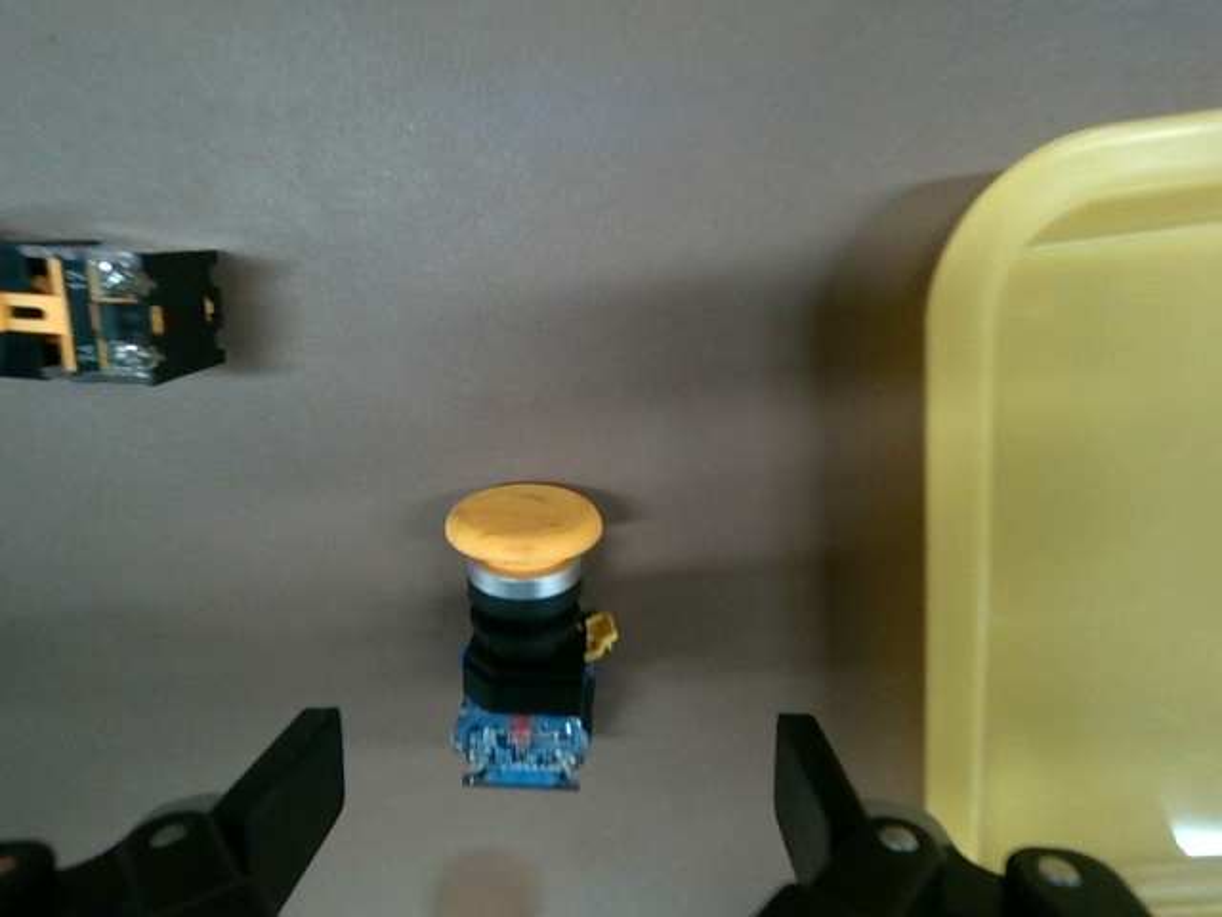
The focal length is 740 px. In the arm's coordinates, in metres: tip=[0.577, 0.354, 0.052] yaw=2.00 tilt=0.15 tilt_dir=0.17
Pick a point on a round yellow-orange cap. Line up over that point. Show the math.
Round yellow-orange cap: at (520, 530)
Spot straight below the gripper: (577, 663)
Error right in the image ≈ -0.013 m
Error up in the image ≈ 0.039 m
Image right, in the arm's axes = (cos(yaw), sin(yaw)) = (cos(2.00), sin(2.00)) = (-0.416, 0.909)
Image up, in the arm's axes = (-sin(yaw), cos(yaw)) = (-0.909, -0.416)
Move = error right * image right + error up * image up = -0.013 * (-0.416, 0.909) + 0.039 * (-0.909, -0.416) = (-0.030, -0.028) m
Target = tip + move = (0.577, 0.354) + (-0.030, -0.028) = (0.547, 0.326) m
Distance to move = sqrt((-0.030)^2 + (-0.028)^2) = 0.041 m
Lined up before the move (within 0.02 m)? 0.041 >= 0.02, so no
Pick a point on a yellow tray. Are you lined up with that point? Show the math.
Yellow tray: at (1075, 325)
Spot straight below the gripper: (577, 663)
Error right in the image ≈ 0.126 m
Error up in the image ≈ 0.084 m
Image right, in the arm's axes = (cos(yaw), sin(yaw)) = (cos(2.00), sin(2.00)) = (-0.416, 0.909)
Image up, in the arm's axes = (-sin(yaw), cos(yaw)) = (-0.909, -0.416)
Move = error right * image right + error up * image up = 0.126 * (-0.416, 0.909) + 0.084 * (-0.909, -0.416) = (-0.129, 0.080) m
Target = tip + move = (0.577, 0.354) + (-0.129, 0.080) = (0.448, 0.434) m
Distance to move = sqrt((-0.129)^2 + 0.080^2) = 0.152 m
Lined up (within 0.02 m)? 0.152 >= 0.02, so no
